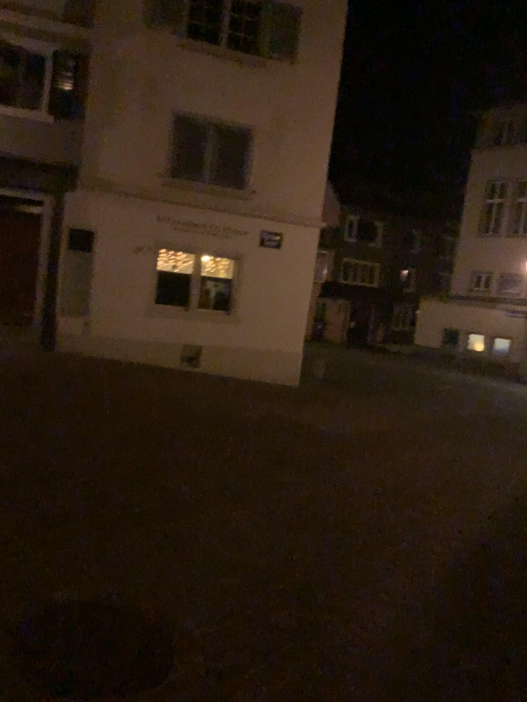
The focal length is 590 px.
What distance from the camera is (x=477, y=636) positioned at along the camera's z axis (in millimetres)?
3414

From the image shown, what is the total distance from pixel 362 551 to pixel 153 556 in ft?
5.31

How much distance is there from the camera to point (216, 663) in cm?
270

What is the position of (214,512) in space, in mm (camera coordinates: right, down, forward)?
(-371, 1301, 4500)

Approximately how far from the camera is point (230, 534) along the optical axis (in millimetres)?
4168

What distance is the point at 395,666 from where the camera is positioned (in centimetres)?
299

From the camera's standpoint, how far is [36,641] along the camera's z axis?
2.59 m

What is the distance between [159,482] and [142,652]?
2253 mm

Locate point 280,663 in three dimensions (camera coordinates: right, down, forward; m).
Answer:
(0.08, 1.52, 2.79)

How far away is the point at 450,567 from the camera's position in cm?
437

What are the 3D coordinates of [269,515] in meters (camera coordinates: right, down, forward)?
(0.05, 1.37, 4.68)

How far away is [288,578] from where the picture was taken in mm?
3686

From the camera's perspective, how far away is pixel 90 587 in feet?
10.2

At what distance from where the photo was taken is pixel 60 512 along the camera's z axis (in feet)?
13.0
